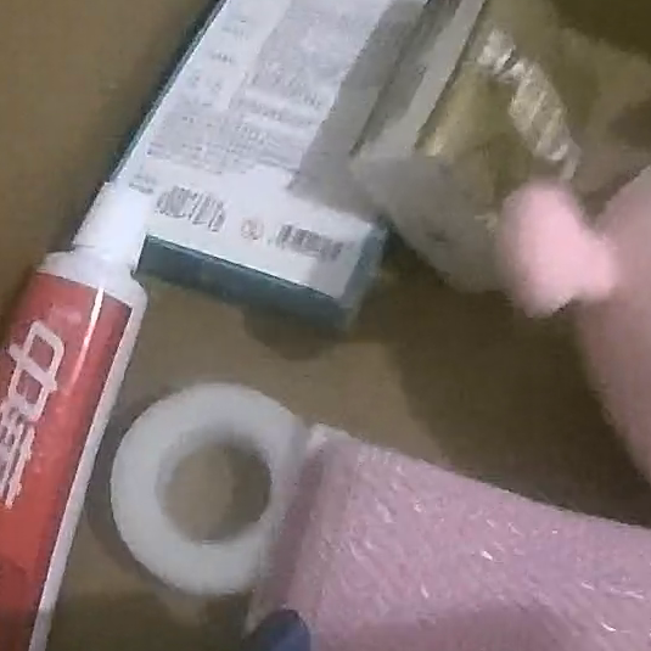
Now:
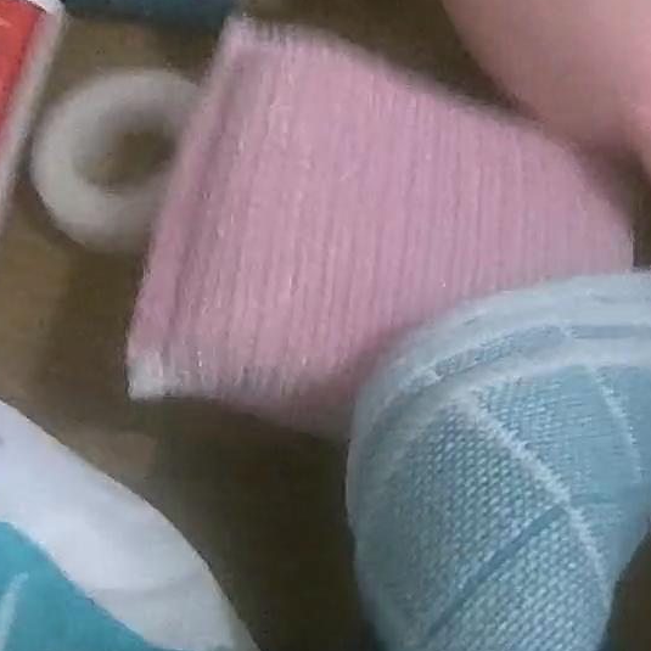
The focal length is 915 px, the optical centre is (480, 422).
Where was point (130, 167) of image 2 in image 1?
[221, 503]
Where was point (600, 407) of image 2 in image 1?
out of view
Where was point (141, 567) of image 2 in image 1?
out of view
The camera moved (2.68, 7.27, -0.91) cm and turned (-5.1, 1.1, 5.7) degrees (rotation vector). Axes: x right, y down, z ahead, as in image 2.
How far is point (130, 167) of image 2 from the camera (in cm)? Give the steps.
Match in image 1: (221, 503)
Lens distortion: too large to triangulate
Depth by eye ~ 22.0 cm
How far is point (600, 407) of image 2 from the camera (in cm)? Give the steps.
Match in image 1: out of view, so can't triangulate
Depth by eye ~ 12.9 cm
